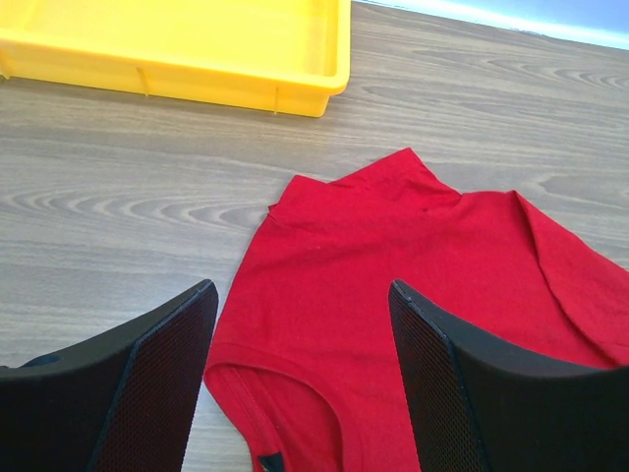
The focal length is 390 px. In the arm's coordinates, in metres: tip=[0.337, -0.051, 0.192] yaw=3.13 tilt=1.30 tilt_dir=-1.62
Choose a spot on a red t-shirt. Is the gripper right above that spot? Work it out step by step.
Red t-shirt: pixel (302, 371)
Going straight down, the gripper lands at: (275, 352)
Offset right in the image: about 0.021 m
Offset up in the image: about -0.014 m
Image right, in the arm's axes = (cos(yaw), sin(yaw)) = (cos(3.13), sin(3.13)) = (-1.000, 0.012)
Image up, in the arm's axes = (-sin(yaw), cos(yaw)) = (-0.012, -1.000)
Move = offset right * image right + offset up * image up = 0.021 * (-1.000, 0.012) + (-0.014) * (-0.012, -1.000) = (-0.021, 0.014) m
Target = tip + move = (0.337, -0.051) + (-0.021, 0.014) = (0.316, -0.037) m
Distance to move = sqrt((-0.021)^2 + 0.014^2) = 0.025 m
Lined up (within 0.02 m)? 0.025 >= 0.02, so no
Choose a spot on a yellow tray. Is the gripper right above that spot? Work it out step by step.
Yellow tray: pixel (265, 54)
Going straight down, the gripper lands at: (275, 352)
Offset right in the image: about -0.026 m
Offset up in the image: about 0.316 m
Image right, in the arm's axes = (cos(yaw), sin(yaw)) = (cos(3.13), sin(3.13)) = (-1.000, 0.012)
Image up, in the arm's axes = (-sin(yaw), cos(yaw)) = (-0.012, -1.000)
Move = offset right * image right + offset up * image up = -0.026 * (-1.000, 0.012) + 0.316 * (-0.012, -1.000) = (0.022, -0.316) m
Target = tip + move = (0.337, -0.051) + (0.022, -0.316) = (0.359, -0.367) m
Distance to move = sqrt(0.022^2 + (-0.316)^2) = 0.317 m
Lined up (within 0.02 m)? 0.317 >= 0.02, so no
